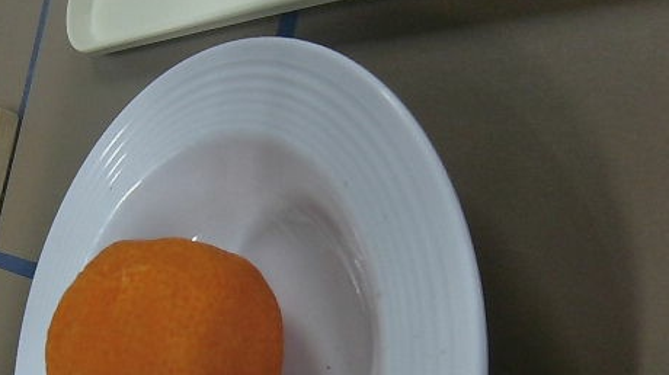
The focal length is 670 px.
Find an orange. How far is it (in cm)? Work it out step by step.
Location: (166, 340)
Endpoints: (45, 353), (282, 353)
Apparent size = 282 - 45 = 237 px
Actual size ≈ 6.9 cm
Distance = focal length · actual size / apparent size = 670 · 6.9 / 237 = 19.5 cm
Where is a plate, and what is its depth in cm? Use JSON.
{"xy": [269, 151], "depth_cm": 21.3}
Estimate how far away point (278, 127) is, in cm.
20.6
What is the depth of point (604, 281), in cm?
15.5
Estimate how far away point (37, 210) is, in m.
0.389
